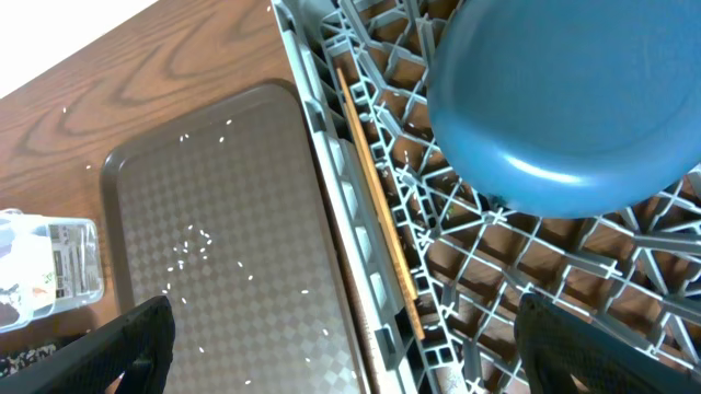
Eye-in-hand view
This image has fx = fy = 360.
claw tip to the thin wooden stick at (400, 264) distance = 23.8cm
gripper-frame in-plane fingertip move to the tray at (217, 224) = 15.6cm left, then 13.6cm down
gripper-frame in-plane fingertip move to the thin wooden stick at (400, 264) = 4.7cm right, then 12.2cm down
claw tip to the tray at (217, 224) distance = 36.1cm
